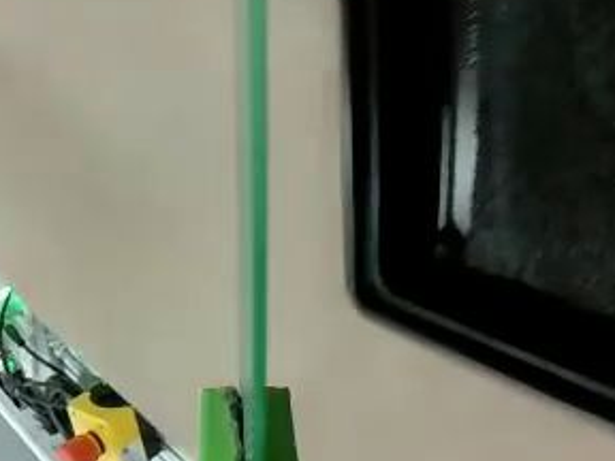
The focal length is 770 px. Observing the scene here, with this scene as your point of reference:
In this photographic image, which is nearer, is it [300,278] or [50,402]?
[300,278]

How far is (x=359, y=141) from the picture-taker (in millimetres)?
202

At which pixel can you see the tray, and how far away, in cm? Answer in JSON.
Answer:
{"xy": [389, 120], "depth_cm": 19.8}

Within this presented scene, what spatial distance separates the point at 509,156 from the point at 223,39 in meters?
0.128

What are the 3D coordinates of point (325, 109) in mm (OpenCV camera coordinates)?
(6, -39, 250)

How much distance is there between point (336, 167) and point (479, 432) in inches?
3.95

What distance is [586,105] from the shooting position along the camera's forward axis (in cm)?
17.0

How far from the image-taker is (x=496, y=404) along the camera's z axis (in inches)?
9.29

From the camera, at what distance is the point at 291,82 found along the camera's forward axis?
257 millimetres

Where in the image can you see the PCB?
(248,144)

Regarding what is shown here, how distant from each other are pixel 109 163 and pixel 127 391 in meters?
0.154

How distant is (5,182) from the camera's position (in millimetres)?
490

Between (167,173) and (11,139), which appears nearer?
(167,173)

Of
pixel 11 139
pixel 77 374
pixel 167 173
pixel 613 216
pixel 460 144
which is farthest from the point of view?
pixel 77 374

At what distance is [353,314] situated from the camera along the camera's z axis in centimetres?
27.4

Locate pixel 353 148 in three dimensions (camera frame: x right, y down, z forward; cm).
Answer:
(1.2, -2.2, 20.2)

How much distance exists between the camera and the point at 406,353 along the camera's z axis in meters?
0.259

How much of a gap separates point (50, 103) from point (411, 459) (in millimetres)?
267

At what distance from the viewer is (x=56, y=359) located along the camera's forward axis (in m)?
0.961
